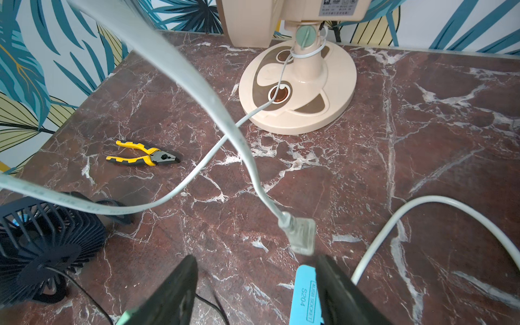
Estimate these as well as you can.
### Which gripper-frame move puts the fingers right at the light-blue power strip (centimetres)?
Estimate: 5.2 centimetres to the right, 12.6 centimetres down and 4.4 centimetres forward.

